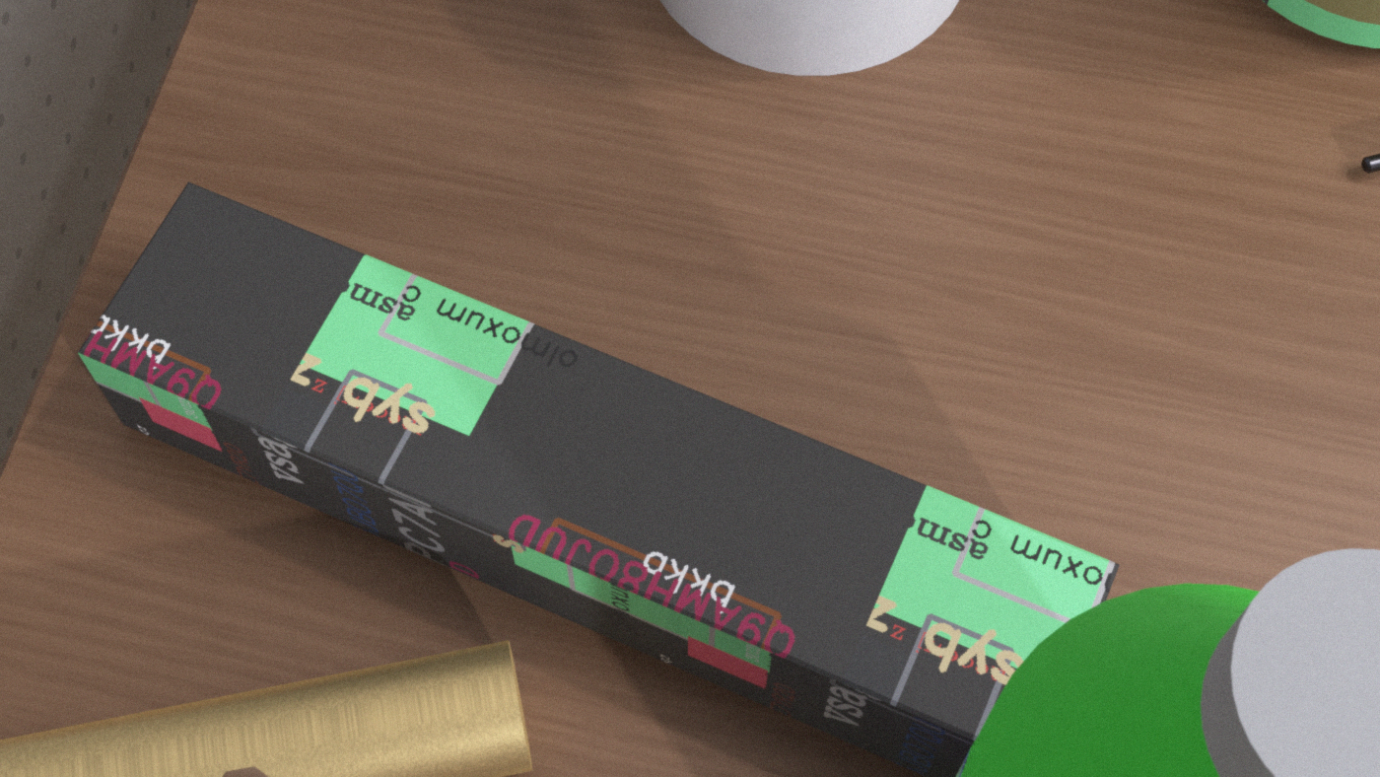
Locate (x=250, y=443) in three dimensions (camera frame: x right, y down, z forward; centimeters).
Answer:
(-9.1, 1.1, 40.8)

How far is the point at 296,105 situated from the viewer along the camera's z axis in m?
0.475

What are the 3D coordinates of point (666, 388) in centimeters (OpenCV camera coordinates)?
(-0.5, 0.0, 40.1)

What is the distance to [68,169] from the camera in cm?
69.5

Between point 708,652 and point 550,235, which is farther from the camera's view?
point 550,235

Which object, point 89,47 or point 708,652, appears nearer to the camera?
point 708,652

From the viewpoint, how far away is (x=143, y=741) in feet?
1.255

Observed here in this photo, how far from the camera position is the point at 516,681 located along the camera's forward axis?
398 mm

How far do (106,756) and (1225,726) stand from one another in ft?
0.808

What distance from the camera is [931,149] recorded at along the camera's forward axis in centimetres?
47.0

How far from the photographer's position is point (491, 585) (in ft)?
1.384

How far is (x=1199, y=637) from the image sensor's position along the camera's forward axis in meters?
0.236

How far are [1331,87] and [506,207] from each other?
0.662 ft

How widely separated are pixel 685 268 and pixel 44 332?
1.111 ft

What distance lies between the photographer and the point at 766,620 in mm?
380

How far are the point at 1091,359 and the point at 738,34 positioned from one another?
11.4 centimetres

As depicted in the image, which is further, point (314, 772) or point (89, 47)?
point (89, 47)
